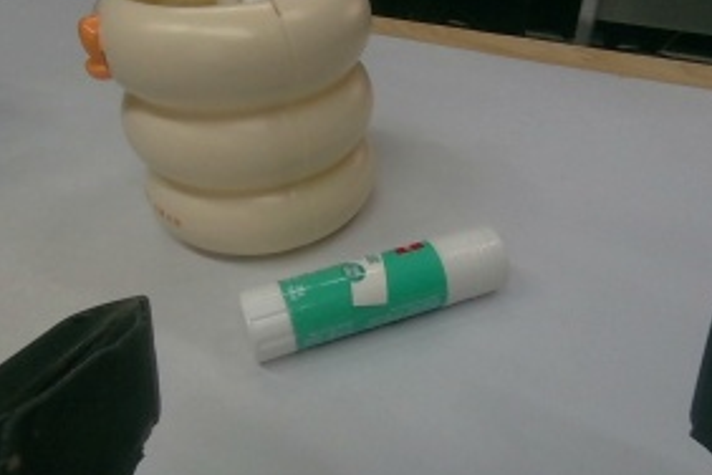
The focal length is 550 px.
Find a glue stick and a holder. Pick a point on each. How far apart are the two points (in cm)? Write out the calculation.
Glue stick: at (374, 291), depth: about 18.8 cm
Holder: at (246, 109), depth: about 18.7 cm
Gap in the image plane: about 7.6 cm
Depth gap = 18.8 - 18.7 = 0.1 cm
Distance = sqrt(gap in the image plane^2 + depth gap^2) = sqrt(7.6^2 + 0.1^2) = 7.6 cm
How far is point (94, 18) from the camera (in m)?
0.185
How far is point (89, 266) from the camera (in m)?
0.235
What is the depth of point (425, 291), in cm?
19.3
